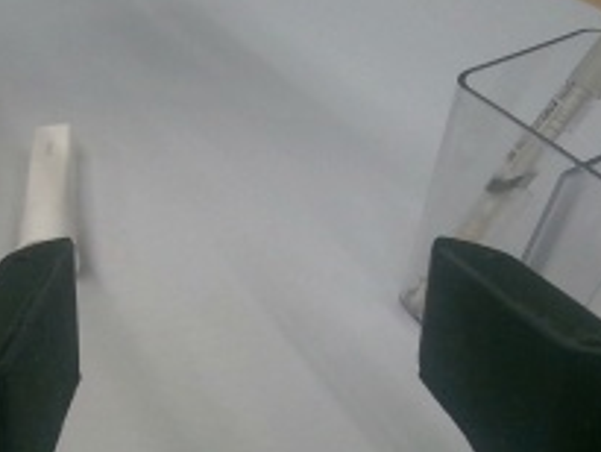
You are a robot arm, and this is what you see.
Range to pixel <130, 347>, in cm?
Approx. 23.7 centimeters
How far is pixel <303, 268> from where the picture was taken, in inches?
Approx. 10.8 inches
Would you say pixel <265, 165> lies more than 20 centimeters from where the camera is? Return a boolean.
True
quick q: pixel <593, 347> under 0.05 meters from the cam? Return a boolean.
False
